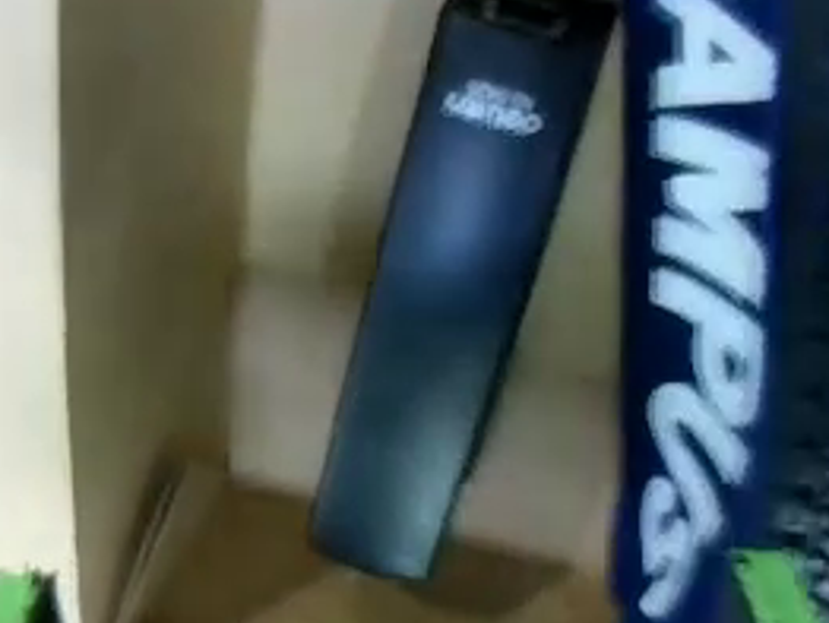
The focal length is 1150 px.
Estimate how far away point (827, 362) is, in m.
0.138
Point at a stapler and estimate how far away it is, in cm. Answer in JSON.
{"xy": [460, 267], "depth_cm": 21.4}
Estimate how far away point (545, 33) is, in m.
0.191
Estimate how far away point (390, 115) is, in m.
0.237
